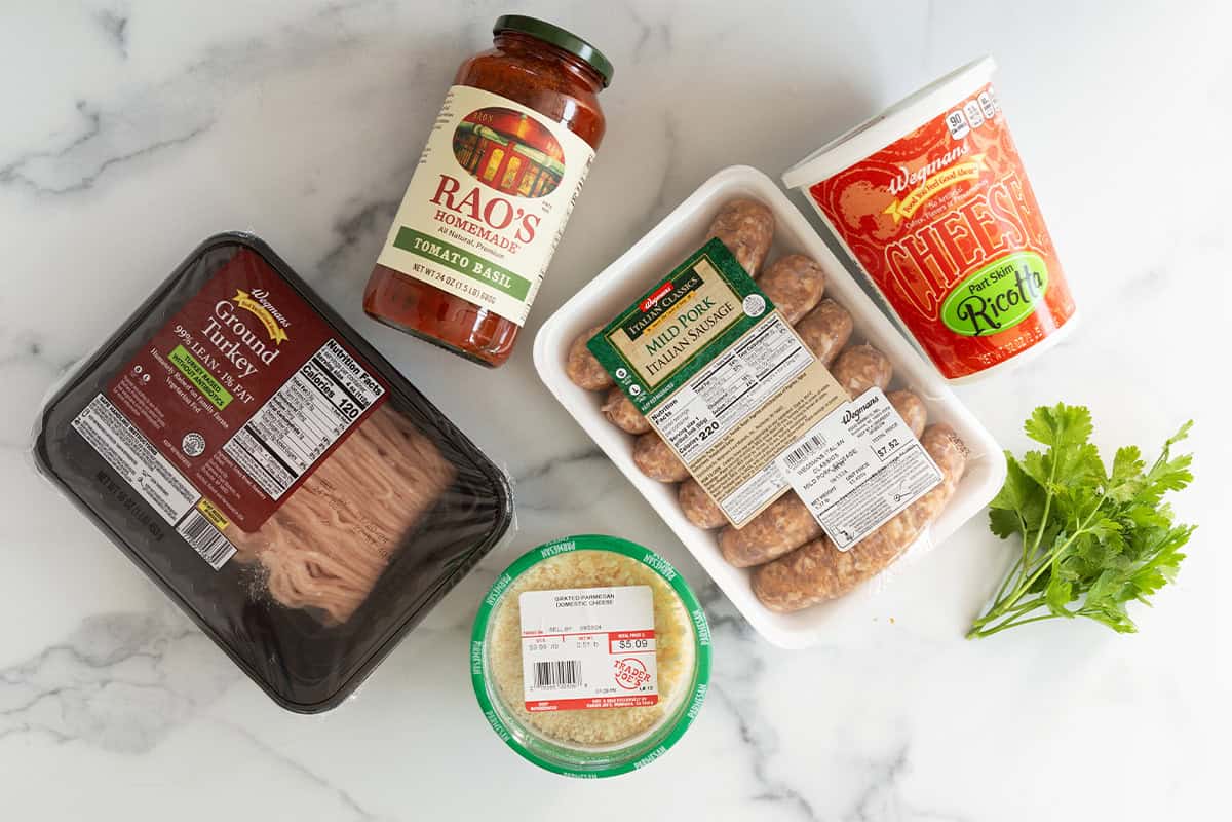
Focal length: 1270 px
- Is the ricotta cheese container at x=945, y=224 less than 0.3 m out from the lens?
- No
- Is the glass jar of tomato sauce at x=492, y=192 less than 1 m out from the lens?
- Yes
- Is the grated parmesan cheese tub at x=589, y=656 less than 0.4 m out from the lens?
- No
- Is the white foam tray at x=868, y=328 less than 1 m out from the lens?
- Yes
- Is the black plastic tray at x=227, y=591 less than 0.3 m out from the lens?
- No
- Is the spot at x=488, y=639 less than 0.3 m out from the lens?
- No
